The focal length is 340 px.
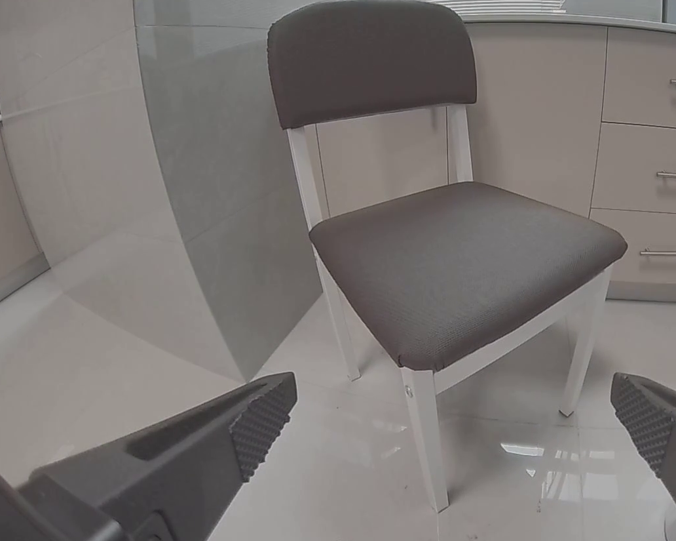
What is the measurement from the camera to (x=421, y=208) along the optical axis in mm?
556

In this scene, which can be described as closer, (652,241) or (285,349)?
(652,241)

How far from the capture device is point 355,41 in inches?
18.89

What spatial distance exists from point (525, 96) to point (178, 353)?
1.149 meters

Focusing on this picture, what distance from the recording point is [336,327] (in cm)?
75.0

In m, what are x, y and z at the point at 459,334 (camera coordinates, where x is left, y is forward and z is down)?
(-0.111, 0.308, 0.063)

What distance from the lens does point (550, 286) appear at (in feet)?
1.080

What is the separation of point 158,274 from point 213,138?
337 mm

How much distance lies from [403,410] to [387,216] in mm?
457

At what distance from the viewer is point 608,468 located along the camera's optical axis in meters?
0.477

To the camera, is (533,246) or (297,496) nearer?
(533,246)

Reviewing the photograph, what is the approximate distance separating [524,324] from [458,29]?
550 millimetres

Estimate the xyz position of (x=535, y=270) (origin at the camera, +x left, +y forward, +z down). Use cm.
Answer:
(-22.4, 34.8, 0.6)

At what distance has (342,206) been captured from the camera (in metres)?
1.035

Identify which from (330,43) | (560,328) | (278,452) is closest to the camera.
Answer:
(330,43)

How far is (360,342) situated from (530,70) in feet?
2.695

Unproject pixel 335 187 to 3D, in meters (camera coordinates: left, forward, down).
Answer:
(0.014, 1.010, -0.244)

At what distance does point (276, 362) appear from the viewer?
954mm

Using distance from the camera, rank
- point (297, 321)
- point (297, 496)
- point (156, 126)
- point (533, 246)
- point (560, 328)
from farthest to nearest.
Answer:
point (297, 321) → point (560, 328) → point (297, 496) → point (156, 126) → point (533, 246)

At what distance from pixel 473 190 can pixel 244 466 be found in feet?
2.003

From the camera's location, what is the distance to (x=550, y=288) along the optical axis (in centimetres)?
32.9

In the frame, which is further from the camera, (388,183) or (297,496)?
(388,183)

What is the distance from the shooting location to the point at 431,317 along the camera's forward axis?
329 millimetres
